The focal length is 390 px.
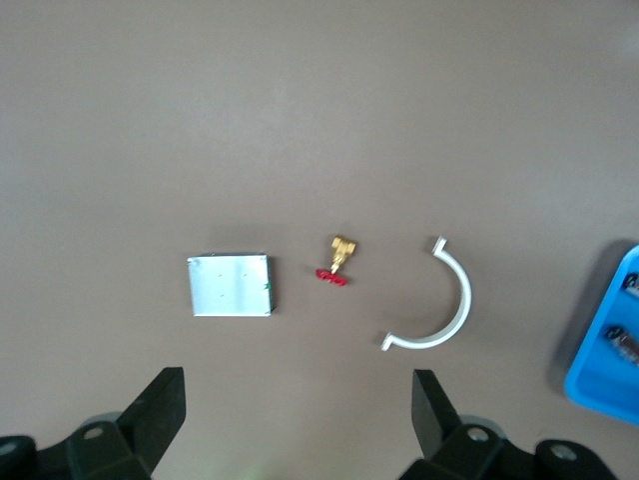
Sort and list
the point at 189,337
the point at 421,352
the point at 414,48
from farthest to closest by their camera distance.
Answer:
the point at 189,337, the point at 421,352, the point at 414,48

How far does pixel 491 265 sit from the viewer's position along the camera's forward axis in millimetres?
600

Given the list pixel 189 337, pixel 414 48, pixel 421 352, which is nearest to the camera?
pixel 414 48

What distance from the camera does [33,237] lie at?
0.691 meters

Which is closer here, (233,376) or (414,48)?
(414,48)

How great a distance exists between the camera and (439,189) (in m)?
0.593

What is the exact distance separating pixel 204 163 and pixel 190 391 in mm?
408

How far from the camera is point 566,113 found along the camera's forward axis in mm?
554

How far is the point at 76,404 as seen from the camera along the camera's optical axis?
2.411 ft

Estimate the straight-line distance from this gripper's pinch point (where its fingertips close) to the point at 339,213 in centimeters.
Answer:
46.9

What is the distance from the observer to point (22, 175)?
0.675 m

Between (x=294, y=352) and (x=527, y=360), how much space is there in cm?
38.1

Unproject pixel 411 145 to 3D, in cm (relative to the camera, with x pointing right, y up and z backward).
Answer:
(13.6, 15.0, -58.8)

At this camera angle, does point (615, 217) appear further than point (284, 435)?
No

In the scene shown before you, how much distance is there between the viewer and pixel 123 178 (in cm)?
65.4

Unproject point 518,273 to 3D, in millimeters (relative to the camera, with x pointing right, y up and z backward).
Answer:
(304, -45, -597)

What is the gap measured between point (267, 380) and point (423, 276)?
12.83 inches

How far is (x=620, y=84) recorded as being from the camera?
540mm

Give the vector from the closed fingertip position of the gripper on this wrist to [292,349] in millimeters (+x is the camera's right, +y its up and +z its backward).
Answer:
(-42, -118, -500)

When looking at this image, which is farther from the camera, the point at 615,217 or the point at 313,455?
the point at 313,455

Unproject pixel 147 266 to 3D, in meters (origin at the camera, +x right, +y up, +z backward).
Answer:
(-0.307, -0.039, -0.674)

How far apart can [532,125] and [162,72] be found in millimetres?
577

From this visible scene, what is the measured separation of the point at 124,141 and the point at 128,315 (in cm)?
30.4

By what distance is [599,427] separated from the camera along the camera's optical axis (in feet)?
2.030

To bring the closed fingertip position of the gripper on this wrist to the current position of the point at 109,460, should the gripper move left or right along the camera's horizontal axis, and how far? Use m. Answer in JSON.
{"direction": "left", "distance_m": 0.040}

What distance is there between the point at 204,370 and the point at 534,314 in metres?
0.564

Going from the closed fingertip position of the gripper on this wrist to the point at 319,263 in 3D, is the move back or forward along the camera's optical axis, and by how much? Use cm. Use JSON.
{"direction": "forward", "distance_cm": 47.1}
